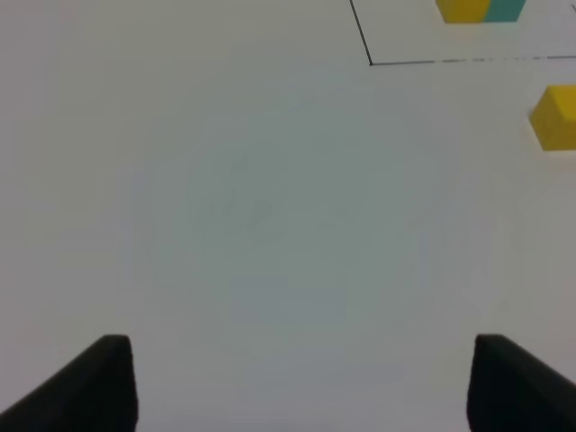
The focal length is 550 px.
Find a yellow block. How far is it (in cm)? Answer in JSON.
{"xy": [556, 117], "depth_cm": 43.8}
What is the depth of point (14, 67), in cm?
47.2
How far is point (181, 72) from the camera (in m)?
0.480
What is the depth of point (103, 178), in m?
0.413
